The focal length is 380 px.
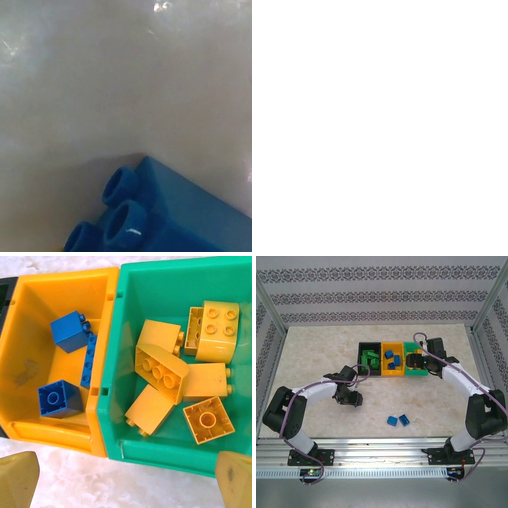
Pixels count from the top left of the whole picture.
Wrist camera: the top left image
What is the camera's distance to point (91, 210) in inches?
3.81

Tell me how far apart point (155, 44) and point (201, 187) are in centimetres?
3.8

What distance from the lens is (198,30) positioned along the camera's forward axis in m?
0.086

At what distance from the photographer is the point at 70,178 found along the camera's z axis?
0.308ft

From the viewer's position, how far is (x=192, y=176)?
0.097 meters

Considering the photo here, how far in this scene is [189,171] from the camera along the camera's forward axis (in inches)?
3.79

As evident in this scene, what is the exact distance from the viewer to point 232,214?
93 millimetres

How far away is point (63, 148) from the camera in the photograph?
0.092 m

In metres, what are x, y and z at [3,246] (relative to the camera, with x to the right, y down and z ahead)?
(-0.029, 0.029, 0.097)

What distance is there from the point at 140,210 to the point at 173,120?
0.026 meters

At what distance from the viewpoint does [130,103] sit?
0.295ft

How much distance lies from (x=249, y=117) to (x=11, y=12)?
0.059 m

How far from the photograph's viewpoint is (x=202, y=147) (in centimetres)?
9.5

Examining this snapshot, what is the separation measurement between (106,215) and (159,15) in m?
0.048

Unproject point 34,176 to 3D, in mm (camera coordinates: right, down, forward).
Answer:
(-21, 12, 93)

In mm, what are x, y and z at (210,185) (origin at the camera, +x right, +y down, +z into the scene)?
(22, 16, 98)

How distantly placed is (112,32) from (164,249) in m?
0.047

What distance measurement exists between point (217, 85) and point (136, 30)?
0.076 feet
